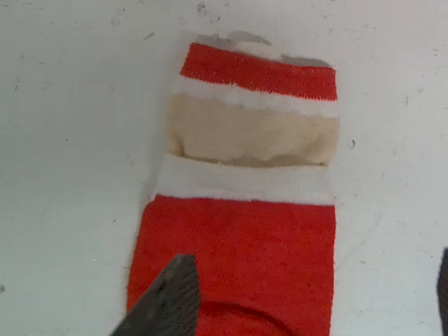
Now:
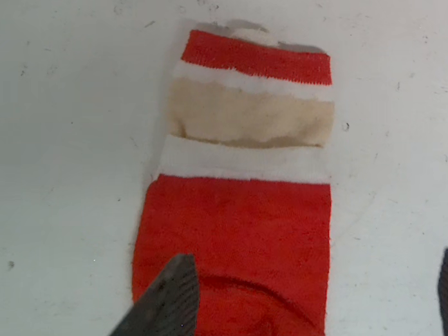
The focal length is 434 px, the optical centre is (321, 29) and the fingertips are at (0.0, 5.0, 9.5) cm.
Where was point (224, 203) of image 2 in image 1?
[223, 225]
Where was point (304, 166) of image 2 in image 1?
[307, 186]
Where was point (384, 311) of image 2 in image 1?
out of view
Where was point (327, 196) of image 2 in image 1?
[331, 218]
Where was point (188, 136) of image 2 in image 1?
[187, 155]
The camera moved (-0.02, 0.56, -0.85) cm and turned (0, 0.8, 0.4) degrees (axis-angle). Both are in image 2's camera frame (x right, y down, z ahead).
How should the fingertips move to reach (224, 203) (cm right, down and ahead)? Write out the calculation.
In image 1: (223, 225)
Lens distortion: small
Without the rotation = (223, 225) rotated by (0, -0.8, -0.4) degrees = (218, 226)
Parallax in y = 226 - 203 = 23 px
Pixels from centre = 226 - 29 = 197 px
Depth = (focal length * move down - pixels from centre * move ahead) / parallax = (434 * 0.56 - 197 * (-0.85)) / 23 = (243.04 - (-167.45)) / 23 = 410.49 / 23 = 17.8 cm
Right of the camera ≈ -4.0 cm
Down from the camera ≈ 6.7 cm
From the fingertips = (right, down, depth) - fingertips = (-4.0, 6.7, 17.8) - (0.0, 5.0, 9.5) = (-4.0, 1.7, 8.3) cm
Between the fingers? no
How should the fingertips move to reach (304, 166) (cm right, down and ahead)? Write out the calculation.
In image 1: (307, 186)
Lens distortion: small
Without the rotation = (307, 186) rotated by (0, -0.8, -0.4) degrees = (302, 186)
Parallax in y = 186 - 166 = 20 px
Pixels from centre = 186 - 29 = 157 px
Depth = (focal length * move down - pixels from centre * move ahead) / parallax = (434 * 0.56 - 157 * (-0.85)) / 20 = (243.04 - (-133.45)) / 20 = 376.49 / 20 = 18.8 cm
Right of the camera ≈ -0.8 cm
Down from the camera ≈ 5.5 cm
From the fingertips = (right, down, depth) - fingertips = (-0.8, 5.5, 18.8) - (0.0, 5.0, 9.5) = (-0.8, 0.5, 9.3) cm
Between the fingers? no
